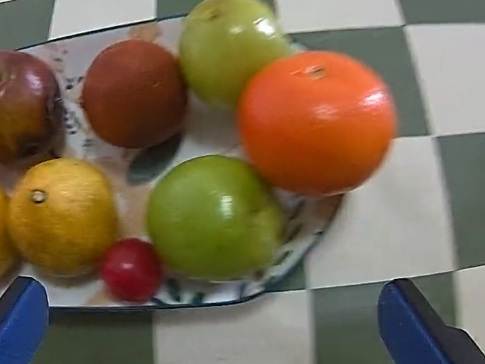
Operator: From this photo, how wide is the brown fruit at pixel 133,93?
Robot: 5.2 cm
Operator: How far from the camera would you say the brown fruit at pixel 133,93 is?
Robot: 20.1 cm
